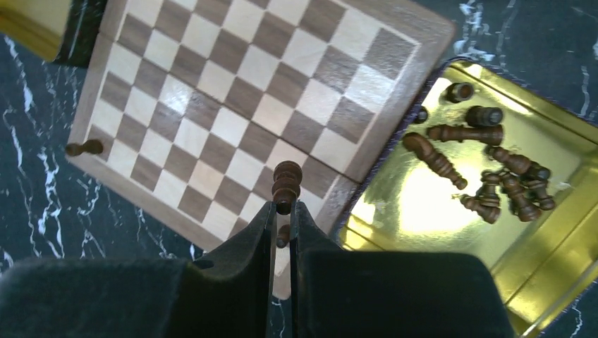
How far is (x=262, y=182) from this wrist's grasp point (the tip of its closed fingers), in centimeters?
13.9

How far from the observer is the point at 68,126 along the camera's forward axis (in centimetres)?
35.4

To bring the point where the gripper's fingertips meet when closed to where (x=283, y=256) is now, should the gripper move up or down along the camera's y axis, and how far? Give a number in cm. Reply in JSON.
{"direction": "down", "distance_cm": 6.5}

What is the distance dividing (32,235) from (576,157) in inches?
23.89

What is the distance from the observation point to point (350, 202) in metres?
0.266

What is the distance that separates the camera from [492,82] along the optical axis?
0.240 meters

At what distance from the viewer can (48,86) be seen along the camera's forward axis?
0.349 m

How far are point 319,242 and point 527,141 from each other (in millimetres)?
245

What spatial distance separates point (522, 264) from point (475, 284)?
0.304m

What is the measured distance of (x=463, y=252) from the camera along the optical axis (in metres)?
0.278

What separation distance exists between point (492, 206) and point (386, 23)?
172mm

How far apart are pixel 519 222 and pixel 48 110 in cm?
50.8

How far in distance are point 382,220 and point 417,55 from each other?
146 mm

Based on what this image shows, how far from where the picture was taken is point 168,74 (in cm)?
28.5

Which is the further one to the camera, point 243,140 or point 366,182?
point 243,140

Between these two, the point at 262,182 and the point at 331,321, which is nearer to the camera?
the point at 331,321

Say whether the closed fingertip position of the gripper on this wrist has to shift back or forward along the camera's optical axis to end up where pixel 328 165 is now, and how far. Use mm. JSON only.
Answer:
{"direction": "forward", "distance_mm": 119}

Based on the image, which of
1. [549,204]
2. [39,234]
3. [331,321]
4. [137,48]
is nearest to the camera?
[331,321]

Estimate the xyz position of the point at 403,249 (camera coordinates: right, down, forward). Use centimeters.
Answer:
(9.8, 7.4, 28.9)

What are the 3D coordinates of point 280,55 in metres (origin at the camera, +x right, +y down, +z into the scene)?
(-0.016, -0.099, 0.259)

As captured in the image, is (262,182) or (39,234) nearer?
(262,182)

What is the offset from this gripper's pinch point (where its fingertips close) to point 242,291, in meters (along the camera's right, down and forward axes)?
(-0.003, 0.006, -0.090)

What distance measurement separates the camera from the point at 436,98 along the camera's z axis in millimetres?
255

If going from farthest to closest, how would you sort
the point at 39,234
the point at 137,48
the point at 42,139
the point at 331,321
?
the point at 39,234
the point at 42,139
the point at 137,48
the point at 331,321

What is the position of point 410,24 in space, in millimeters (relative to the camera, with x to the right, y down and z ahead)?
(85, -113, 233)

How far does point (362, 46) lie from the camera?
244 mm

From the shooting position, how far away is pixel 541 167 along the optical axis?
229 millimetres
